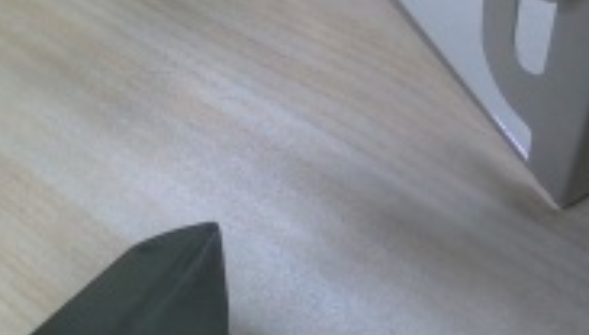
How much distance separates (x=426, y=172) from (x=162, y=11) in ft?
0.213

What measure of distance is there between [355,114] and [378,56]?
1.4 centimetres

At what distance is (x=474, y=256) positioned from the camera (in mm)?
107

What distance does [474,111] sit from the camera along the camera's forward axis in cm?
12.2

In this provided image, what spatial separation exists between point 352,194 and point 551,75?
4.1 cm

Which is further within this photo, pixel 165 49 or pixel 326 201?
pixel 165 49

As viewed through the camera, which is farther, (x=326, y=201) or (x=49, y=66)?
(x=49, y=66)

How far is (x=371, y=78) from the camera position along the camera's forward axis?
130 mm

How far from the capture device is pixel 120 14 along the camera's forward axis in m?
0.150

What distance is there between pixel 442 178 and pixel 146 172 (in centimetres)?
5.1

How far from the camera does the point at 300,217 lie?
0.385 ft

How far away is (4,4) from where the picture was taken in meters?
0.157

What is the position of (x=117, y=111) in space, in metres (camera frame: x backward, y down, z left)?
(-0.137, -0.010, 0.031)

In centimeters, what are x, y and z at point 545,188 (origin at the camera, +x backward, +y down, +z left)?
(-10.9, 0.3, -4.1)

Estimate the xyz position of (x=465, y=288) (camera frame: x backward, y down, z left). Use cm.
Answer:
(-10.5, 1.9, -2.6)

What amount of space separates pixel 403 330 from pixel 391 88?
4.6 cm

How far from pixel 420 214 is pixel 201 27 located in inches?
2.37

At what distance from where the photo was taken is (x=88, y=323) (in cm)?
7.0

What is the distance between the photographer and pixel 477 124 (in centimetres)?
12.1

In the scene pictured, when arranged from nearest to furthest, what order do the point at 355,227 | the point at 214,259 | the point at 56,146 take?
1. the point at 214,259
2. the point at 355,227
3. the point at 56,146

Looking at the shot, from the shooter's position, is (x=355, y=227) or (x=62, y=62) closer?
(x=355, y=227)

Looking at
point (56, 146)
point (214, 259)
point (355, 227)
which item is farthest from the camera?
point (56, 146)

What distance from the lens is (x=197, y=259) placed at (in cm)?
8.5
